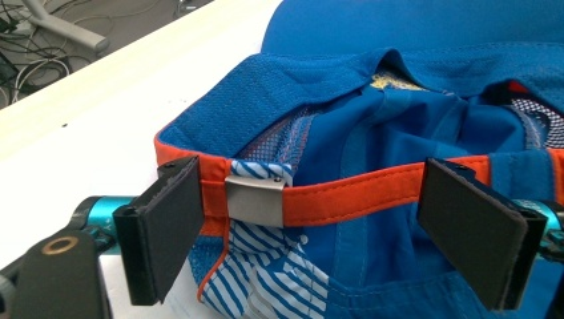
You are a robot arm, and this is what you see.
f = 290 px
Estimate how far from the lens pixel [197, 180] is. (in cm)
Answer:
8.7 cm
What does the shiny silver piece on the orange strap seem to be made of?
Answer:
It seems to be made of metal.
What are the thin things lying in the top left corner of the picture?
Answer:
They are cables.
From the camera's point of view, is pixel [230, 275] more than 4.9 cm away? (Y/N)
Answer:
Y
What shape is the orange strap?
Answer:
It is a long, narrow band.
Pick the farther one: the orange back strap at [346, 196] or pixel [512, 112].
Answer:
pixel [512, 112]
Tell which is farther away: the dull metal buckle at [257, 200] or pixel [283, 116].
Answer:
pixel [283, 116]
